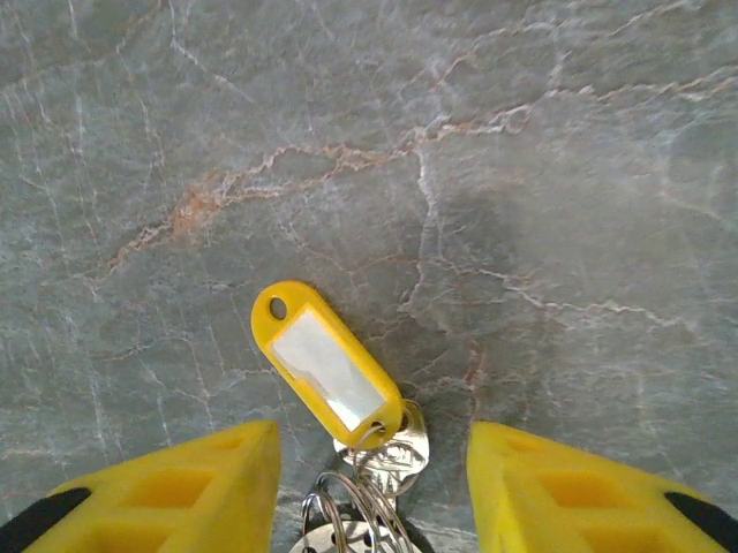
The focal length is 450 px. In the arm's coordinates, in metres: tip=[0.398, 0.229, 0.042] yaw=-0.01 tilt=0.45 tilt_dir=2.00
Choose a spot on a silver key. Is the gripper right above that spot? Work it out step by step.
Silver key: at (406, 455)
Spot straight below the gripper: (389, 413)
Offset right in the picture ~ 0.004 m
Offset up in the picture ~ -0.013 m
Picture right, in the arm's axes = (cos(yaw), sin(yaw)) = (cos(-0.01), sin(-0.01)) = (1.000, -0.010)
Picture up, in the arm's axes = (-sin(yaw), cos(yaw)) = (0.010, 1.000)
Move = offset right * picture right + offset up * picture up = 0.004 * (1.000, -0.010) + (-0.013) * (0.010, 1.000) = (0.004, -0.013) m
Target = tip + move = (0.398, 0.229) + (0.004, -0.013) = (0.402, 0.216) m
Length of the move = sqrt(0.004**2 + (-0.013)**2) = 0.014 m
Lined up (within 0.02 m)? 0.014 < 0.02, so yes
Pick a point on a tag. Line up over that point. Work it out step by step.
Tag: at (329, 372)
Spot straight below the gripper: (389, 413)
Offset right in the picture ~ -0.015 m
Offset up in the picture ~ 0.009 m
Picture right, in the arm's axes = (cos(yaw), sin(yaw)) = (cos(-0.01), sin(-0.01)) = (1.000, -0.010)
Picture up, in the arm's axes = (-sin(yaw), cos(yaw)) = (0.010, 1.000)
Move = offset right * picture right + offset up * picture up = -0.015 * (1.000, -0.010) + 0.009 * (0.010, 1.000) = (-0.015, 0.009) m
Target = tip + move = (0.398, 0.229) + (-0.015, 0.009) = (0.383, 0.238) m
Length of the move = sqrt((-0.015)**2 + 0.009**2) = 0.017 m
Already lined up (within 0.02 m)? 0.017 < 0.02, so yes
